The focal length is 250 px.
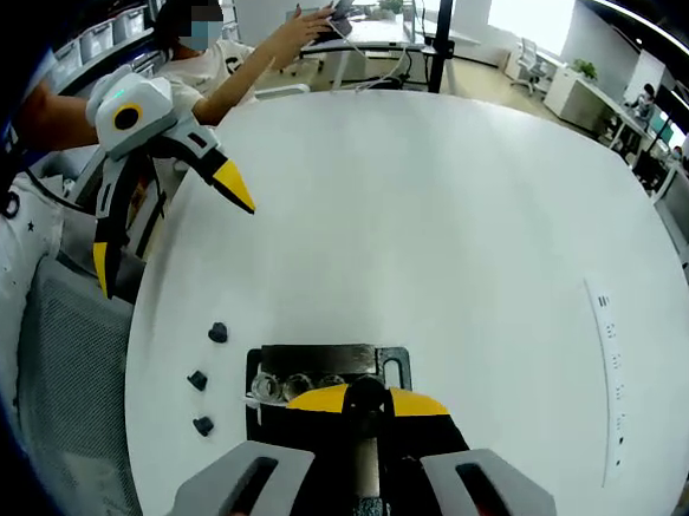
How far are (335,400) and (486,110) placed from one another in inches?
23.65

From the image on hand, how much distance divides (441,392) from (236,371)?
180 mm

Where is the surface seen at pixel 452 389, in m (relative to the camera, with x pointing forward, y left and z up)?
(0.177, -0.089, -0.111)

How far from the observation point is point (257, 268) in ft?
0.808

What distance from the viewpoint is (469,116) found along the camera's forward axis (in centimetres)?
39.9

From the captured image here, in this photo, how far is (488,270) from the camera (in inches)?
9.04

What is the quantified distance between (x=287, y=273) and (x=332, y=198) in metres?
0.105

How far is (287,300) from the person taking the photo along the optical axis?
0.227 metres

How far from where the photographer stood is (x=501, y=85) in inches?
95.34

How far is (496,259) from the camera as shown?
23.6 cm

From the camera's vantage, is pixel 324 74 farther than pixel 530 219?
Yes

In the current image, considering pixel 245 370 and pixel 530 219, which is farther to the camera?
pixel 530 219

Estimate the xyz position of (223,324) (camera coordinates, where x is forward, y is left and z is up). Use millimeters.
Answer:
(217, 118, -62)

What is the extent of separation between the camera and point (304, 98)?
450 mm

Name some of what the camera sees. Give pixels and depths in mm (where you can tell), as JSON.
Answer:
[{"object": "dark metal vise", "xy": [326, 357], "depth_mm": 157}, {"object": "white power strip", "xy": [611, 370]}, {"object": "dark rubber stopper", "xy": [366, 392]}]

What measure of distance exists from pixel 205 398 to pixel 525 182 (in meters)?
0.490

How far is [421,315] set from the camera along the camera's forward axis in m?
0.212

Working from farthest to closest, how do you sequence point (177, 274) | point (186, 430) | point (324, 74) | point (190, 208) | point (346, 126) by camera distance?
point (324, 74) → point (346, 126) → point (190, 208) → point (177, 274) → point (186, 430)
